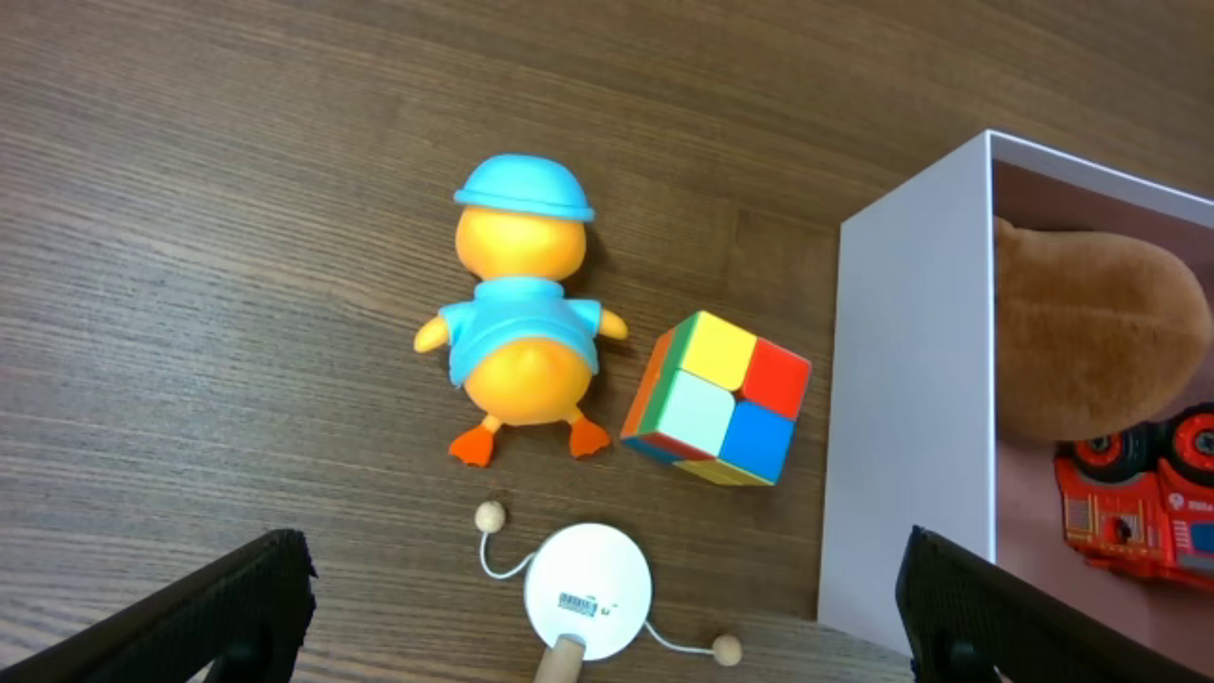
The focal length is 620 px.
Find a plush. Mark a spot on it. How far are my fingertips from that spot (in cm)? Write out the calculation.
Where the fingertips would meet: at (601, 561), depth ~ 9.5 cm
Plush: at (1103, 310), depth ~ 25.2 cm
Forward = object depth - fingertip depth = 25.2 - 9.5 = 15.7 cm
Right of the fingertips ~ 20.6 cm
Down from the fingertips ~ -4.7 cm
Total distance = sqrt(forward**2 + right**2 + down**2) = sqrt(15.7**2 + 20.6**2 + (-4.7)**2) = 26.3 cm
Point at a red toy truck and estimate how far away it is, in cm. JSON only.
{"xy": [1135, 475], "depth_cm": 27.8}
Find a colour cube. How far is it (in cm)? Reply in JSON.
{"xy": [714, 410], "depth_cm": 22.1}
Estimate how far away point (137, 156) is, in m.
0.240
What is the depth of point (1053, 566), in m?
0.301
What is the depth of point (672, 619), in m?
0.252
